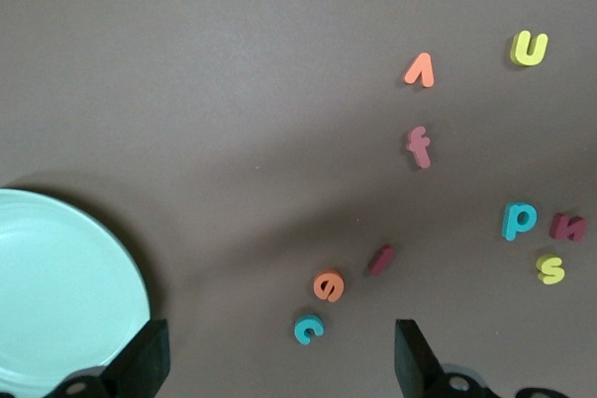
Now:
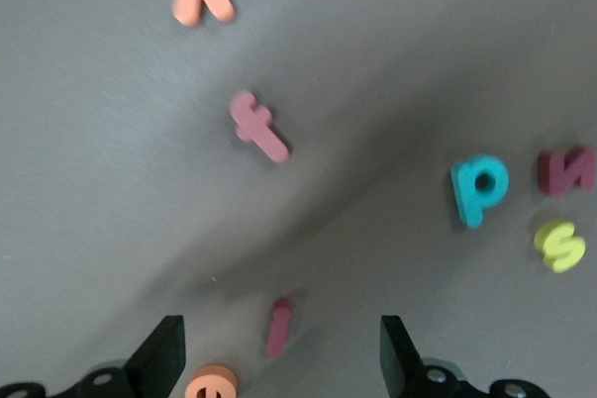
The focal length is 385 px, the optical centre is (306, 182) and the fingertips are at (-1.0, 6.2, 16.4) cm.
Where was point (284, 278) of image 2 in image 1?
[395, 233]
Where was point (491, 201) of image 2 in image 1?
[522, 229]
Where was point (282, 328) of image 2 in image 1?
[384, 261]
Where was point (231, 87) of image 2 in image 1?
[413, 121]
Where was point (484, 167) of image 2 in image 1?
[525, 210]
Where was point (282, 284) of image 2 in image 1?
[392, 236]
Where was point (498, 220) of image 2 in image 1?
[522, 242]
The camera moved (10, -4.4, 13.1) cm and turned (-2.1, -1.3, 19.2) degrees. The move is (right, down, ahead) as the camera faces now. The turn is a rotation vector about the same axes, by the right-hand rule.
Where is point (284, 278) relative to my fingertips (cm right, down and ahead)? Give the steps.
Match in image 1: (395, 233)
Lens distortion: small
With the camera's turn undone = (395, 233) rotated by (2.1, 1.3, -19.2) degrees = (413, 186)
Disparity in x = 413 − 284 = 129 px
Pixels from centre = 413 − 306 = 107 px
Depth = (focal length × move right − pixels from centre × move ahead) ÷ disparity = (385 × 10 − 107 × 13.1) ÷ 129 = (3850 − 1401.7) ÷ 129 = 2448.3 ÷ 129 = 19.0 cm
Right of the camera = (x − centre x) × depth ÷ focal length = (284 − 306) × 19.0 ÷ 385 = -1.1 cm
Down from the camera = (y − centre y) × depth ÷ focal length = (278 − 182) × 19.0 ÷ 385 = 4.7 cm
Offset = (right, down, depth) − fingertips = (-1.1, 4.7, 19.0) − (-1.0, 6.2, 16.4) = (-0.1, -1.5, 2.6) cm
Between the fingers? no
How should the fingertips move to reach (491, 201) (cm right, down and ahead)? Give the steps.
Match in image 1: (522, 229)
Lens distortion: small
With the camera's turn undone = (522, 229) rotated by (2.1, 1.3, -19.2) degrees = (535, 140)
Disparity in y = 140 − 201 = -61 px
Pixels from centre = 140 − 182 = -42 px
Depth = (focal length × move down − pixels from centre × move ahead) ÷ disparity = (385 × (-4.4) − (-42) × 13.1) ÷ (-61) = (-1694 − (-550.2)) ÷ (-61) = -1143.8 ÷ (-61) = 18.8 cm
Right of the camera = (x − centre x) × depth ÷ focal length = (491 − 306) × 18.8 ÷ 385 = 9.0 cm
Down from the camera = (y − centre y) × depth ÷ focal length = (201 − 182) × 18.8 ÷ 385 = 0.9 cm
Offset = (right, down, depth) − fingertips = (9.0, 0.9, 18.8) − (-1.0, 6.2, 16.4) = (10.0, -5.3, 2.4) cm
Between the fingers? no
